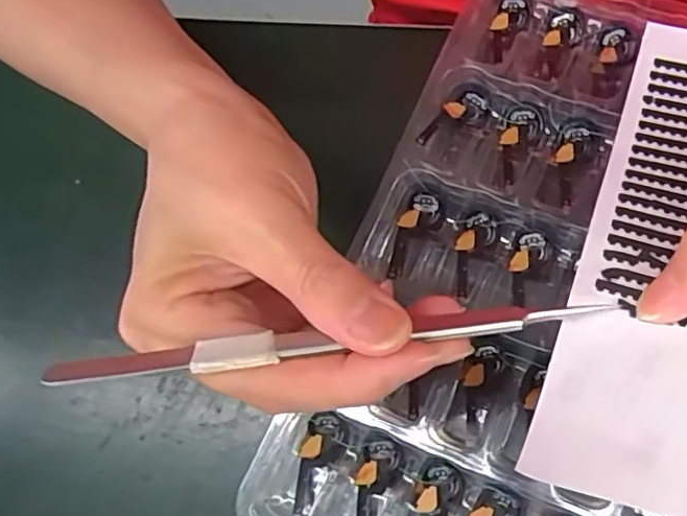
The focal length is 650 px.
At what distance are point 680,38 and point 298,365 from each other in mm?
196

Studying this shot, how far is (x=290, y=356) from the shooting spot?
0.181m

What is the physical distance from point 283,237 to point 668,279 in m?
0.113

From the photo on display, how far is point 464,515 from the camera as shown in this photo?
0.231 meters

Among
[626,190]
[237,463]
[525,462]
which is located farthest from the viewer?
[237,463]

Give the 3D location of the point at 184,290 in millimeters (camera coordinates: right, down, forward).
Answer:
(-42, 9, 196)

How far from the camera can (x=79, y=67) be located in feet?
0.914

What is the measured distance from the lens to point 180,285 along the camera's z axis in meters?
0.196

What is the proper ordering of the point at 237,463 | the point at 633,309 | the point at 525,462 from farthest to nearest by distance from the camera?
1. the point at 237,463
2. the point at 633,309
3. the point at 525,462

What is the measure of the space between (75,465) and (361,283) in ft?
0.696

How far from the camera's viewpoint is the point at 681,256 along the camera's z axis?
0.567 feet

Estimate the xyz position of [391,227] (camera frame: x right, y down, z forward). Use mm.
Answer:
(21, -13, 269)

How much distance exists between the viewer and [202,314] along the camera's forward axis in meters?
0.194

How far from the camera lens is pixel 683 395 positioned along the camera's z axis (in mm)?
165

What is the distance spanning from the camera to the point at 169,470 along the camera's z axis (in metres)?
0.316

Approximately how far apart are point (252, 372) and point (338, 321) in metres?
0.026

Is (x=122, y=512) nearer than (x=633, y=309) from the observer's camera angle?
No

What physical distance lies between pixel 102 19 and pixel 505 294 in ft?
0.614

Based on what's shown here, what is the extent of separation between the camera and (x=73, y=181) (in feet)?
1.230

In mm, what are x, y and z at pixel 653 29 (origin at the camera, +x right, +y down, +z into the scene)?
(125, -93, 242)

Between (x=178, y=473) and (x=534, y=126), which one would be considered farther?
(x=178, y=473)

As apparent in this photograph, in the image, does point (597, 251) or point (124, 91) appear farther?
point (124, 91)

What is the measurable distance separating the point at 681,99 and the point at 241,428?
0.777ft
